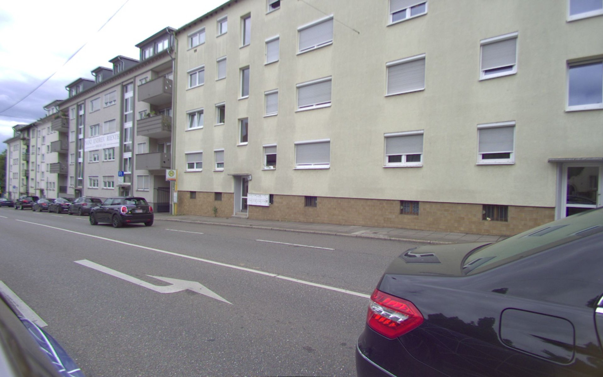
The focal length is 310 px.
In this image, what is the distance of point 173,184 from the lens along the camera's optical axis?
23482 mm

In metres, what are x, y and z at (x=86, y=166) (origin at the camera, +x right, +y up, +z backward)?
(-23.84, 2.28, -35.60)

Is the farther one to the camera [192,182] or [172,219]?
[192,182]

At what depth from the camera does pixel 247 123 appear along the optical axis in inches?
727

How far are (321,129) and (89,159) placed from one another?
3186 centimetres

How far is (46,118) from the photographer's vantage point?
4443 centimetres

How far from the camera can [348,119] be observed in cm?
1422

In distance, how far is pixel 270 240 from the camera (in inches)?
408

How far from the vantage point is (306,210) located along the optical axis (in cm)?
1572

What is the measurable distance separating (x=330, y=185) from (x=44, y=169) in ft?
170

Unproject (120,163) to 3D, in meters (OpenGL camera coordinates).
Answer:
(-16.79, 2.22, -29.74)

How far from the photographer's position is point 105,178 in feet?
107

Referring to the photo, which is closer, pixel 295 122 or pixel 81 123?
pixel 295 122

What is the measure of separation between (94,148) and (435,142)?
35356mm

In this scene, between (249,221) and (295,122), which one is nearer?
(295,122)

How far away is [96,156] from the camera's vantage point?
112 feet

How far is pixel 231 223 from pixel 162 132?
11.1m

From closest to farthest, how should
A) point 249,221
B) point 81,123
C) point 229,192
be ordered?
1. point 249,221
2. point 229,192
3. point 81,123

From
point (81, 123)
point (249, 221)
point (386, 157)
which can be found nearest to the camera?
point (386, 157)

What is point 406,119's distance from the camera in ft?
41.3

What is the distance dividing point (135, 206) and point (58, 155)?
38.2 metres

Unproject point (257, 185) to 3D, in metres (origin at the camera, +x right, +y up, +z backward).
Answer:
(-2.26, 0.13, -17.93)

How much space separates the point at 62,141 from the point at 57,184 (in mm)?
5658
